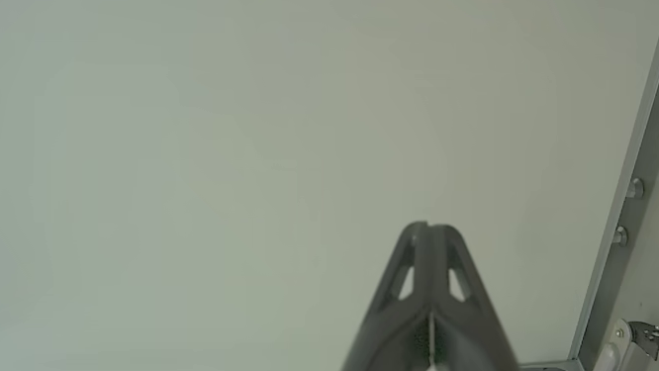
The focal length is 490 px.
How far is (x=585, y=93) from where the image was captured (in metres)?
0.78

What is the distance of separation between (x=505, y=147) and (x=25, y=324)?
92.3 centimetres

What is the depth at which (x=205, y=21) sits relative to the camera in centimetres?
72.9

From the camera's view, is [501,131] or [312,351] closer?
[501,131]

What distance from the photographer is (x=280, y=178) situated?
84.9 centimetres

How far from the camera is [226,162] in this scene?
0.83 meters

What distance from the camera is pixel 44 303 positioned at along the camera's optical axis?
0.95m

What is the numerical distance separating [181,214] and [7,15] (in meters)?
0.35

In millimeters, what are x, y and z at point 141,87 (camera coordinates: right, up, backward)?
(-262, 136, -771)

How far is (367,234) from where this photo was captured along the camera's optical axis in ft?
2.98

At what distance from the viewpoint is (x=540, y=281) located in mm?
991

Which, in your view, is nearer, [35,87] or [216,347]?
[35,87]

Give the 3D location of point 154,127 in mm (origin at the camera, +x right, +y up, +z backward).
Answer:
(-254, 84, -800)

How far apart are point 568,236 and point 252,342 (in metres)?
0.68

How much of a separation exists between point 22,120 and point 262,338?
551 mm

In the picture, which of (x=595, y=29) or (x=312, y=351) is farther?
(x=312, y=351)

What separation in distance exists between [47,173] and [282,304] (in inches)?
17.28

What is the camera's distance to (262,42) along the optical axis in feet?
2.44

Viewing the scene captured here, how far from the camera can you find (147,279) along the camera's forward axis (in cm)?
93.7

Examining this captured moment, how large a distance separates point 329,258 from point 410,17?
44.3cm

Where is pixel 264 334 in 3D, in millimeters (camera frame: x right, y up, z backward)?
(-132, -304, -1023)
